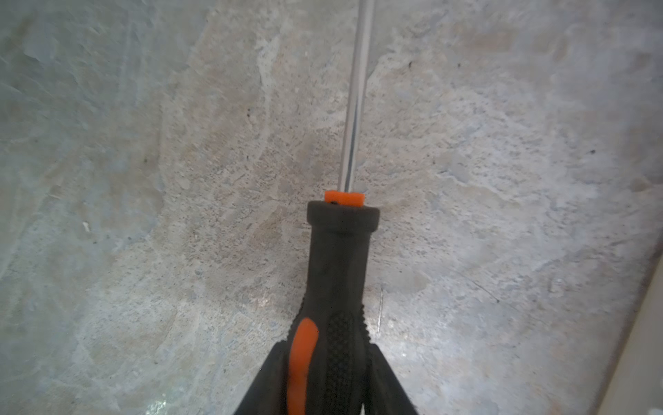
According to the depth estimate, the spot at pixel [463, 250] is 4.4 inches from the camera.
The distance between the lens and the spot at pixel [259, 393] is 2.5 inches.
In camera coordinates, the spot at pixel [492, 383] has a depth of 4.8 inches.
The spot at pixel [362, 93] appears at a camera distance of 4.1 inches.
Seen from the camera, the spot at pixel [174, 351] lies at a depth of 5.0 inches.
